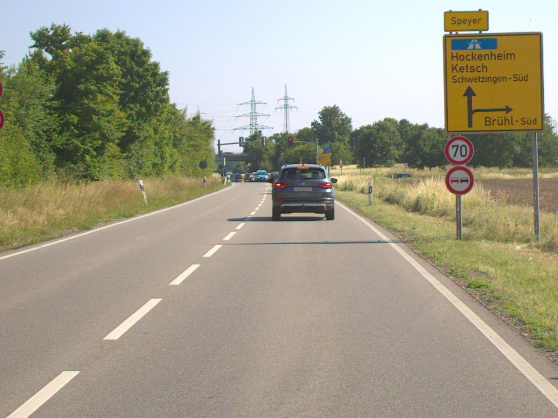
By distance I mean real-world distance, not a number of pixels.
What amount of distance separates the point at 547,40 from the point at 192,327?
18.0 m

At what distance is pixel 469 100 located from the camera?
30607 mm

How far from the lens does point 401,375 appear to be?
11.0m

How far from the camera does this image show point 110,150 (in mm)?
64450

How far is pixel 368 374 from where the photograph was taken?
1104cm

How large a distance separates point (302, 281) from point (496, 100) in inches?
476

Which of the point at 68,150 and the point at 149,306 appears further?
the point at 68,150

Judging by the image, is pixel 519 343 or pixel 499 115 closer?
pixel 519 343

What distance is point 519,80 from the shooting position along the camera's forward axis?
3052 cm

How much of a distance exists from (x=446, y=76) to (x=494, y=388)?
67.5ft

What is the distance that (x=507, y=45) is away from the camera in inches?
1202

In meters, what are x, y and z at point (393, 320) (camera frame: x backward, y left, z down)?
(-14.65, -1.10, 1.07)

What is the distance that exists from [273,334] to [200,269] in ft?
26.8

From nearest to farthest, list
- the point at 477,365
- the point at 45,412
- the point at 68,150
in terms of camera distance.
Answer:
the point at 45,412 → the point at 477,365 → the point at 68,150

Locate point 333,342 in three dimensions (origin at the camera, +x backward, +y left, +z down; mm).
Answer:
(-12945, -460, 1129)

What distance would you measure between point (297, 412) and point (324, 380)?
1416 millimetres

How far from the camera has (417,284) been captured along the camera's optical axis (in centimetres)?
1905

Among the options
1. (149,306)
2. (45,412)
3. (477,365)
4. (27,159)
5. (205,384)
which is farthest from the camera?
(27,159)

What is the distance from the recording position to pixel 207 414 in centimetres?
924

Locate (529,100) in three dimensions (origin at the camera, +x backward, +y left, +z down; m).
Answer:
(-30.51, -5.05, -2.17)

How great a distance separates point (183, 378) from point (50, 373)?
107cm

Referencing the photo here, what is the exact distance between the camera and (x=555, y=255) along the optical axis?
25.2 m

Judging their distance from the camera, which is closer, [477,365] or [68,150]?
[477,365]
